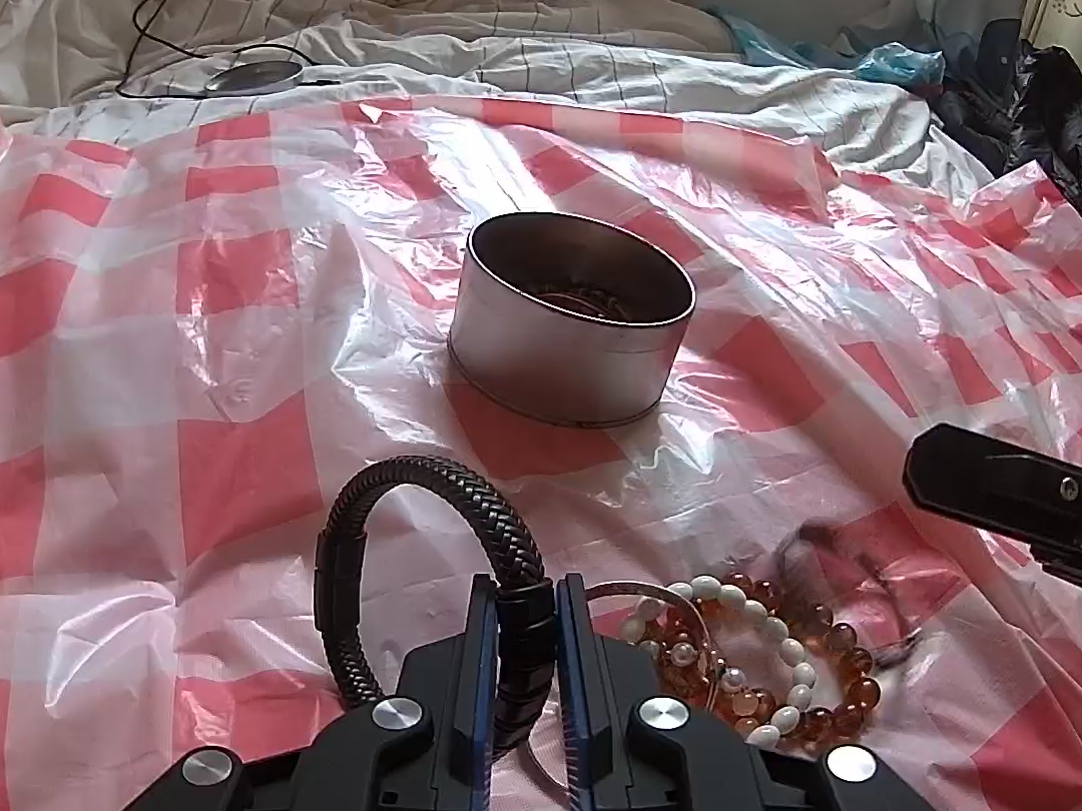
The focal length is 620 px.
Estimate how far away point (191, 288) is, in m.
0.24
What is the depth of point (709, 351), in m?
0.29
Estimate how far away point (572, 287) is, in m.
0.29
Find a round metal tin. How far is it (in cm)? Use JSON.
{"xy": [572, 318], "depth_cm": 21.1}
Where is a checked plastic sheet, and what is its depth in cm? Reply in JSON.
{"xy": [71, 388], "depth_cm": 19.5}
